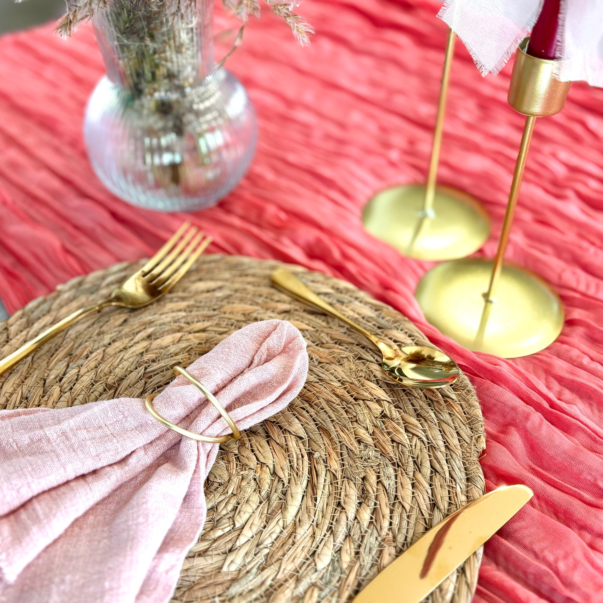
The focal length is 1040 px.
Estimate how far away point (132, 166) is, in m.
0.723
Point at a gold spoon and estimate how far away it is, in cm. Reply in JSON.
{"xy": [394, 357], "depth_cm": 60.8}
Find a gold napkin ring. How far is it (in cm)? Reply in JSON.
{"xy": [210, 398], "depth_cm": 53.9}
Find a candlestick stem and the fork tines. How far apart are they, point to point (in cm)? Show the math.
Candlestick stem: at (439, 127), depth: about 70.7 cm
Fork tines: at (175, 257), depth: about 69.7 cm
Difference in the image plane: about 19.9 cm
Depth difference = 70.7 - 69.7 = 1.0 cm
Distance = sqrt(difference in the image plane^2 + depth difference^2) = sqrt(19.9^2 + 1.0^2) = 19.9 cm
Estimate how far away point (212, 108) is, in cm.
71.6
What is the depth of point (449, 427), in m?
0.583
